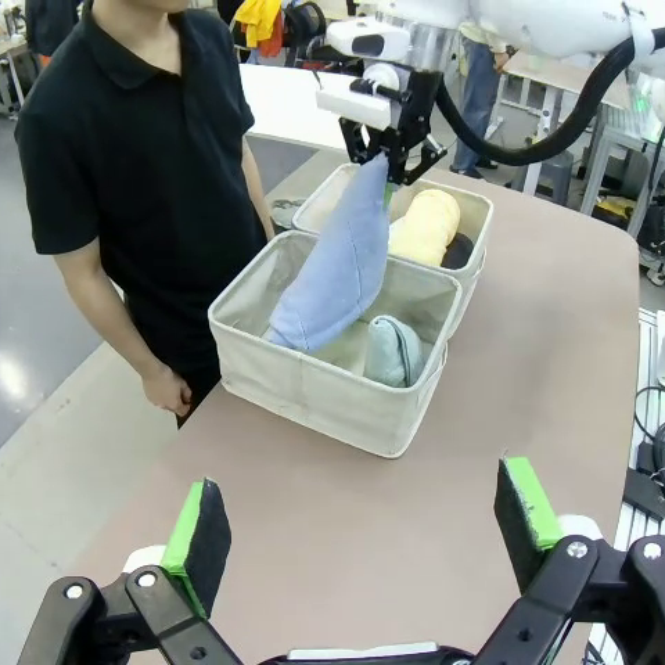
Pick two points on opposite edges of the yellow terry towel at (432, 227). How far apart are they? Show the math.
Actual size ≈ 8.8 cm
Endpoints: (402, 217), (455, 235)
Size in the image = √((455 − 402)² + (235 − 217)²) = 56 px
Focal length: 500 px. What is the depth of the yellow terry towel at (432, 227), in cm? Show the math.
Depth = focal length × actual size ÷ size in the image = 500 × 8.8 ÷ 56 = 78.6 cm
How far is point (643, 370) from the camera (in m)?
0.901
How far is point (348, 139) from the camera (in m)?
0.554
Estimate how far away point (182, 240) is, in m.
0.745
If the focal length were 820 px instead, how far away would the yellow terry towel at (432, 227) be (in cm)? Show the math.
Depth = focal length × actual size ÷ size in the image = 820 × 8.8 ÷ 56 = 128.9 cm
